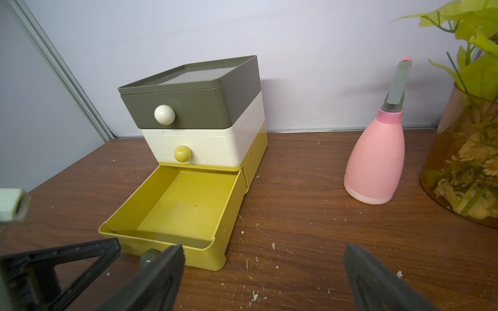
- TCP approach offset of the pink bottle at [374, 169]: 7.0 inches
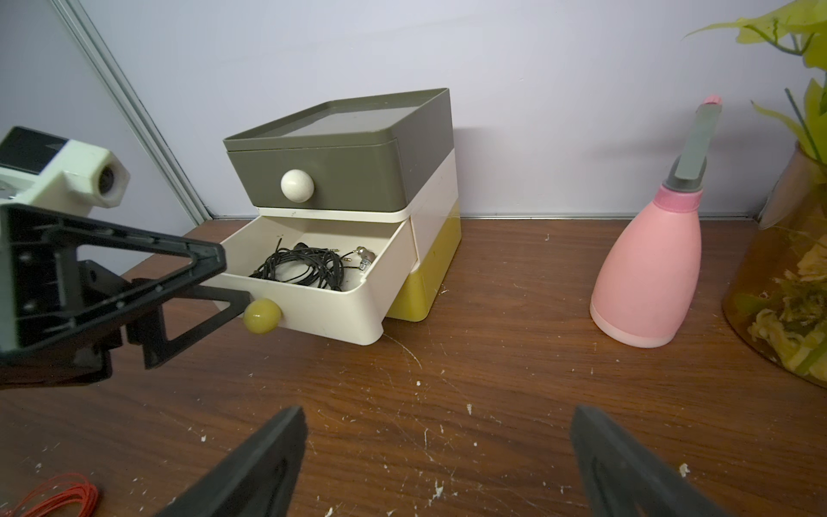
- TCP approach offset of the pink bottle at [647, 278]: 6.7 inches
